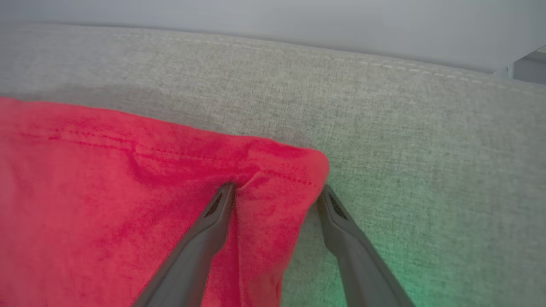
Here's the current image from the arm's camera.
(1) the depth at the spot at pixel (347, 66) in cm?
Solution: Estimated at 14.1 centimetres.
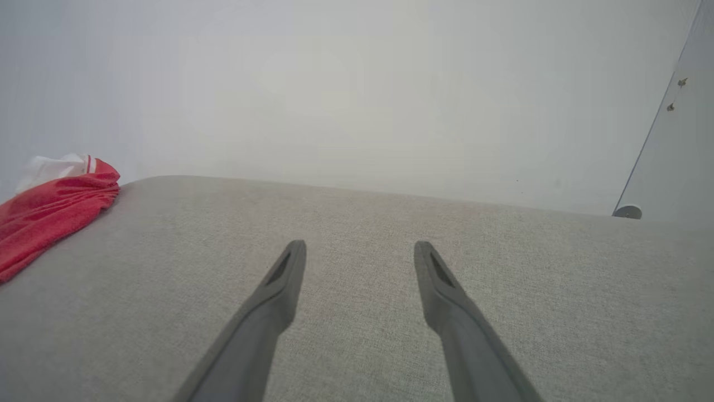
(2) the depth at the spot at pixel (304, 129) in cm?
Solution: Estimated at 58.8 centimetres.
